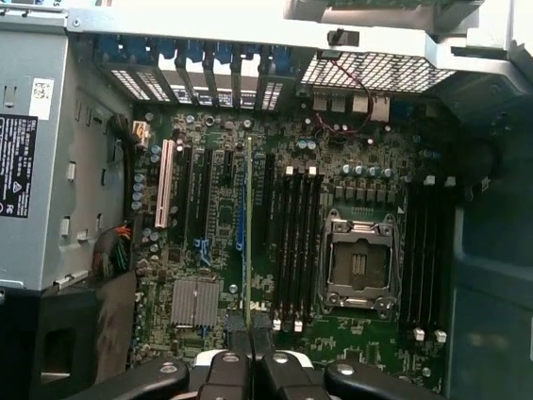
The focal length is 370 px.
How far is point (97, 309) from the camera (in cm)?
25.8
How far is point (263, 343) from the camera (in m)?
0.113
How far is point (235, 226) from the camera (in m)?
0.372
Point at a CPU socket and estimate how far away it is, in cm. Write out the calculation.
Location: (359, 251)
Opposite edges: (356, 308), (364, 221)
Size in the image = sqrt((364 - 356)**2 + (308 - 221)**2) = 87 px
Real size ~ 8.4 cm
Distance = focal length * real size / size in the image = 370 * 8.4 / 87 = 35.7 cm
